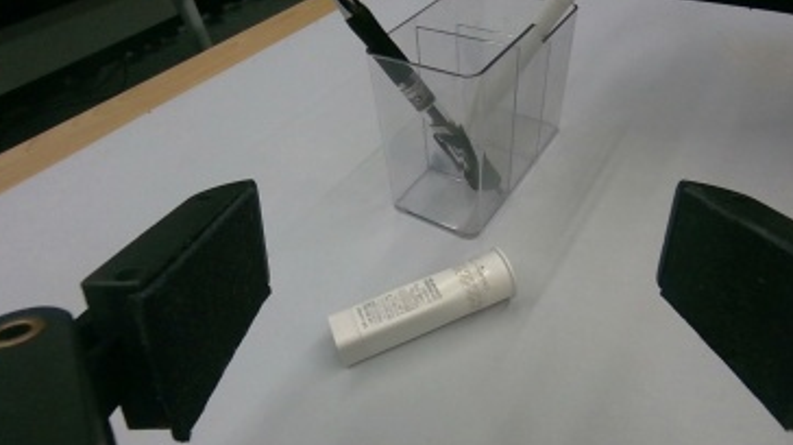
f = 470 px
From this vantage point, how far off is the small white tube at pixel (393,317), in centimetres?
21.5 centimetres
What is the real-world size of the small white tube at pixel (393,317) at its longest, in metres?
0.087 metres
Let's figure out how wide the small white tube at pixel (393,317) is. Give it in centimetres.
2.3 centimetres
